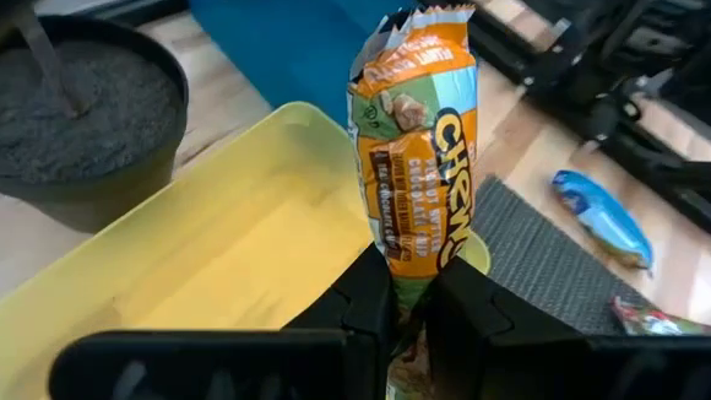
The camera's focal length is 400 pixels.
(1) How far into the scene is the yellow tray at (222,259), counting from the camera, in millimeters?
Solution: It's 287mm away.
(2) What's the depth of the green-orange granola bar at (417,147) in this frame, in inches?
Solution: 3.0in, roughly.
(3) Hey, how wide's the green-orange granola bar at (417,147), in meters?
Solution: That'd be about 0.024m.
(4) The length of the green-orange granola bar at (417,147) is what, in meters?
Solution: Maybe 0.062m.
